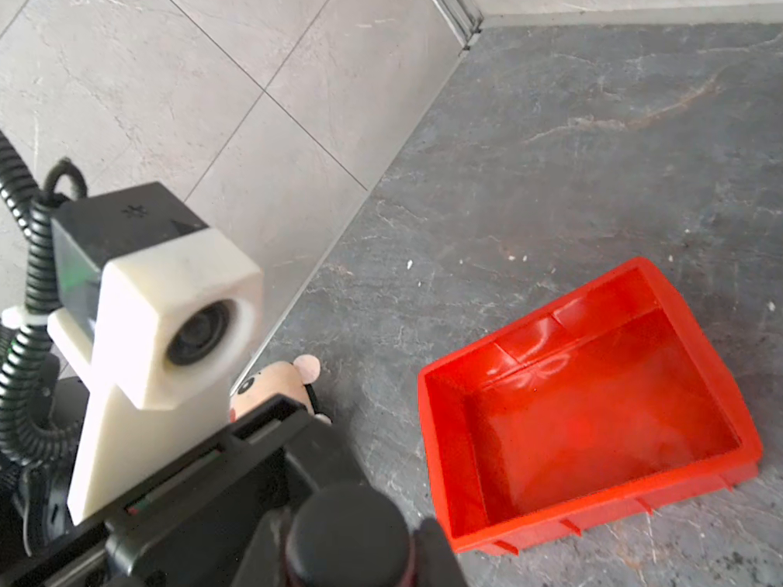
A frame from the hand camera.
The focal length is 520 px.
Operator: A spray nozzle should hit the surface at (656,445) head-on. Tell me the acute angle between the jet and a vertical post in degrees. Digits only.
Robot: 0
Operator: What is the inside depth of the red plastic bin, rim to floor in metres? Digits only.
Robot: 0.062
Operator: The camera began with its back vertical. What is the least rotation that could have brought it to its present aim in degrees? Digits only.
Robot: 41
